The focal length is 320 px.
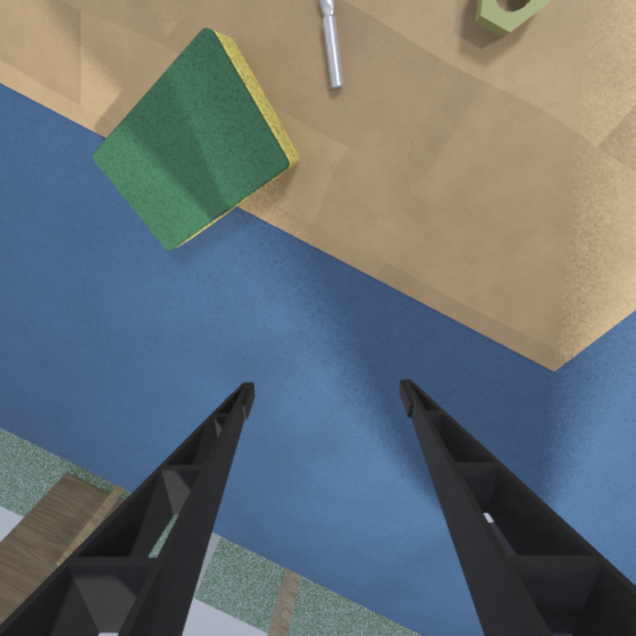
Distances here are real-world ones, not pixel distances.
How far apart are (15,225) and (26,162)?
68 mm

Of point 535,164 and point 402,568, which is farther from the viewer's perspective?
point 402,568

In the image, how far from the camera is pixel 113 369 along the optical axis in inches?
14.40

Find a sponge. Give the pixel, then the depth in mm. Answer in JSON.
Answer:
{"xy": [197, 142], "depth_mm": 181}

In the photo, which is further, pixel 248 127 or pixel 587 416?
pixel 587 416

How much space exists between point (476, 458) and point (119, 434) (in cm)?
48.5

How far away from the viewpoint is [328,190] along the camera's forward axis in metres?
0.205

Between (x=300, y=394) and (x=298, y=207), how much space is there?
18.0 cm

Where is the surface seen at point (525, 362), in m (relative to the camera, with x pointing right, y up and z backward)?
(0.154, -0.033, -0.239)

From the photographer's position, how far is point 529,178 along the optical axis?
0.579ft

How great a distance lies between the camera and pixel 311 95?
180 mm

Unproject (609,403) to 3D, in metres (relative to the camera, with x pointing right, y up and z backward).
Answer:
(0.219, -0.064, -0.241)

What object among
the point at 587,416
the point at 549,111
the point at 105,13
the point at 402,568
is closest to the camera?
the point at 549,111

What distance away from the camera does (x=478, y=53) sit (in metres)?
0.155

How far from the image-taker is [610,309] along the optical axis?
8.00 inches

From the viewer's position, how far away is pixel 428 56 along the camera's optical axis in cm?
16.0

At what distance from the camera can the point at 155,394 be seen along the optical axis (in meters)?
0.373

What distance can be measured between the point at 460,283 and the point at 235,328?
188mm
